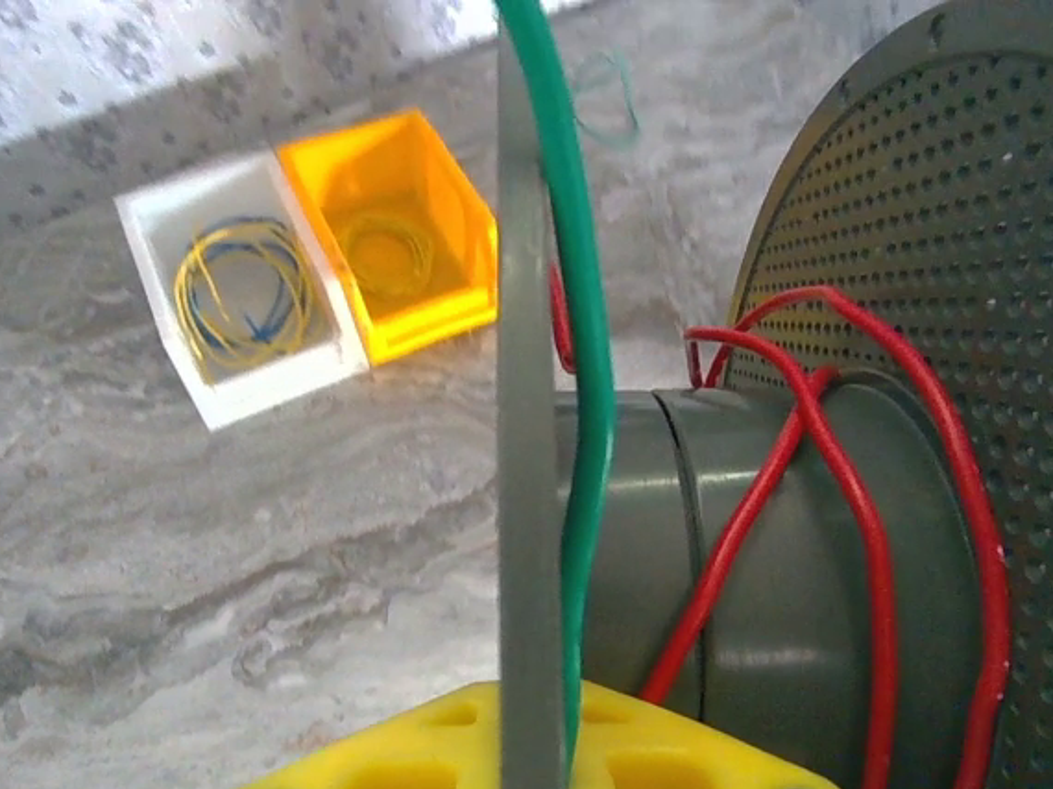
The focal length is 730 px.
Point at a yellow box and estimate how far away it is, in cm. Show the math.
Pixel: (401, 222)
Opposite edges: (358, 126), (452, 335)
Size in pixels = √((452 − 358)² + (335 − 126)²) = 229 px
True size ≈ 18.5 cm
Distance from the camera = focal length × true size ÷ size in pixels = 730 × 18.5 ÷ 229 = 59.0 cm
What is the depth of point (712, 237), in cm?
64.2
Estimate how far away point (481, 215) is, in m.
0.536
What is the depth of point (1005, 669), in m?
0.099
